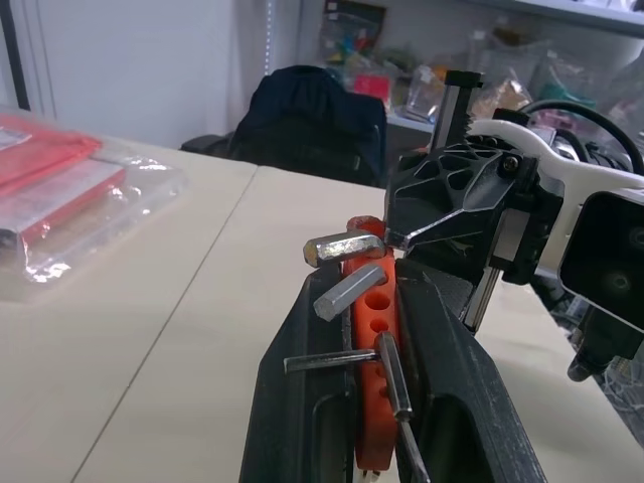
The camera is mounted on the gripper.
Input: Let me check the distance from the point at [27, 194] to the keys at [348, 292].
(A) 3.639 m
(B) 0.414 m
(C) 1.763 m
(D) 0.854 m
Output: B
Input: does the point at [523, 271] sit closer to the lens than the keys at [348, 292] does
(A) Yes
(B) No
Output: B
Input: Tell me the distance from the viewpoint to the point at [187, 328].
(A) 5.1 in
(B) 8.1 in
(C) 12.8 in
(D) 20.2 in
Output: C
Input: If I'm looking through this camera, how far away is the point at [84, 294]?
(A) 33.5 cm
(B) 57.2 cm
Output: A
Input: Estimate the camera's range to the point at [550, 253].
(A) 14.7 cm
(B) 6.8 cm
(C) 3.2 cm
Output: A
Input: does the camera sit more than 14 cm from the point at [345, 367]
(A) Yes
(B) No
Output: B
